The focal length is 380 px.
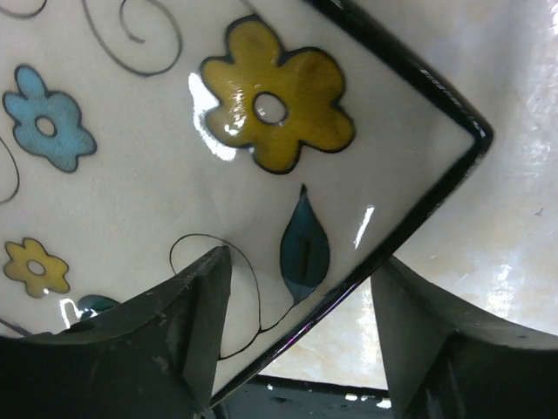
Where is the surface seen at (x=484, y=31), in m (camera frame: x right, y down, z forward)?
(0.057, -0.049, 0.101)

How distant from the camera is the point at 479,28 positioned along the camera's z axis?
0.332ft

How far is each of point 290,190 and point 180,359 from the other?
6.3 cm

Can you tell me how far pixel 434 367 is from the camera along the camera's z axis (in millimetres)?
75

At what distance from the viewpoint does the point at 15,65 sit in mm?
130

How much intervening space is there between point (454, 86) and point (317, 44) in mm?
45

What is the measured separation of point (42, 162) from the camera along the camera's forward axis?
0.494 feet

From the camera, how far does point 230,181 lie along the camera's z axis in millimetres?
133

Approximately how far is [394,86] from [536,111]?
0.159 ft

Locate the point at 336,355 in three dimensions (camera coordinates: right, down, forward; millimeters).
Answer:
(28, 72, 185)

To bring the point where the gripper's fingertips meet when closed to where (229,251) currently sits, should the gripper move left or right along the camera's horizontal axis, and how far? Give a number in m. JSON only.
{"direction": "left", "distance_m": 0.027}

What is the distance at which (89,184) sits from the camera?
15.1 cm

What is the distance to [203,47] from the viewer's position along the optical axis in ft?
0.36

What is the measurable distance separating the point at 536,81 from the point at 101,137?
142 mm

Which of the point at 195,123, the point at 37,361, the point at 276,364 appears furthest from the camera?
the point at 276,364

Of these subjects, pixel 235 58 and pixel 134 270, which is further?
pixel 134 270

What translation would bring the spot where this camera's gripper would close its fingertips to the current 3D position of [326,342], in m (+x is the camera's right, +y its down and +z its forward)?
(0.015, 0.045, 0.033)

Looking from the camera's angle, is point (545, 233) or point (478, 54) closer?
point (478, 54)

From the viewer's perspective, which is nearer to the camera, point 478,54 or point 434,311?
point 434,311

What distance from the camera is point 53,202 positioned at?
160 millimetres

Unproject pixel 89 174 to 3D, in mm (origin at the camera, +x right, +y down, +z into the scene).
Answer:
(-73, -14, 148)

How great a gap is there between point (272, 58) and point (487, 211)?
8.9cm

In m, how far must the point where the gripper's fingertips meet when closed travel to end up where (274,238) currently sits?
0.02

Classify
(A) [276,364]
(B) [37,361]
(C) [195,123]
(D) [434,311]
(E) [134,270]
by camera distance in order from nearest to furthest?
1. (B) [37,361]
2. (D) [434,311]
3. (C) [195,123]
4. (E) [134,270]
5. (A) [276,364]

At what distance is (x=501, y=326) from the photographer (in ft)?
0.24

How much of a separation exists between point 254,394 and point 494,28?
209mm

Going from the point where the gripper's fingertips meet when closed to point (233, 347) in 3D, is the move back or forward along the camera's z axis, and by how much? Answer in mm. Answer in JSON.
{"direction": "forward", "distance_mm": 23}
